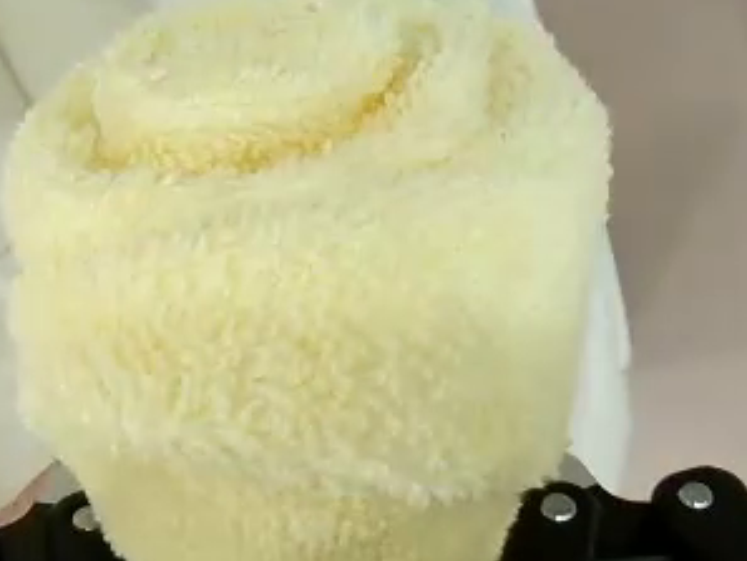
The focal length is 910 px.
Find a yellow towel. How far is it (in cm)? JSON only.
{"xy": [305, 215], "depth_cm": 8.8}
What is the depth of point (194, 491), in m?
0.092
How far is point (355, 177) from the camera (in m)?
0.091
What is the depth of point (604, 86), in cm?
30.7
